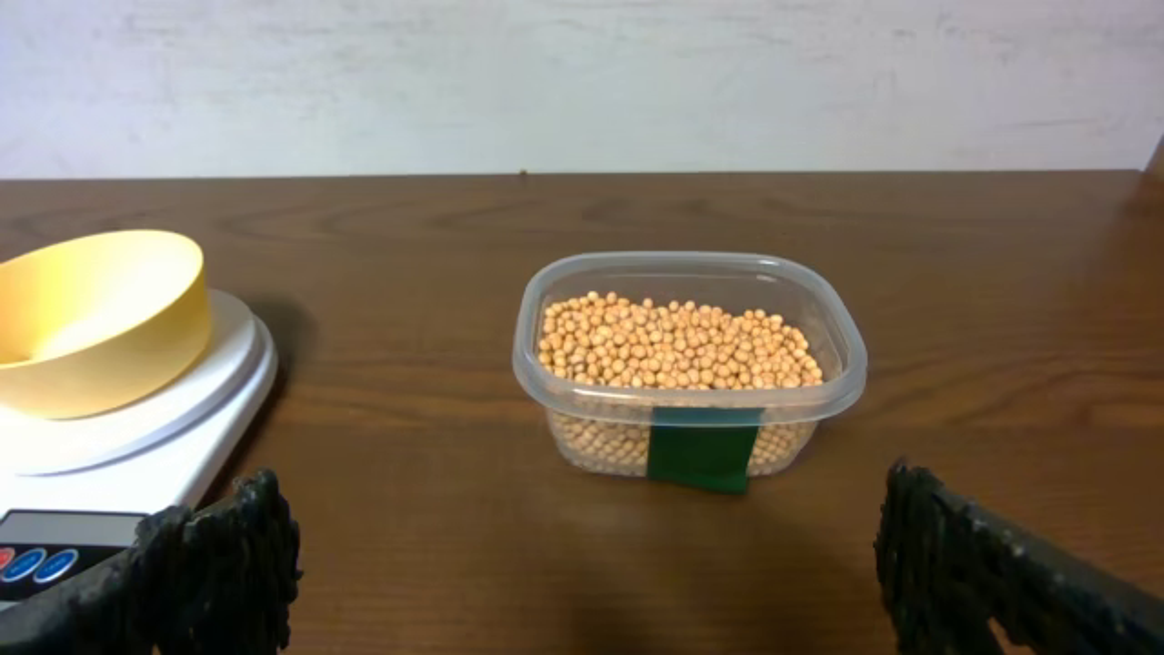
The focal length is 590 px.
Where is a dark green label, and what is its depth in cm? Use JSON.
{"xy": [697, 455], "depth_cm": 27.6}
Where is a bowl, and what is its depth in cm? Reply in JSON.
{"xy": [102, 293], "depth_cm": 33.1}
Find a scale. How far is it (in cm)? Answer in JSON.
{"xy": [99, 470], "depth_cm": 28.3}
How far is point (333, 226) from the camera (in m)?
0.534
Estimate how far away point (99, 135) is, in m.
0.585
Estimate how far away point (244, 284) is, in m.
0.460
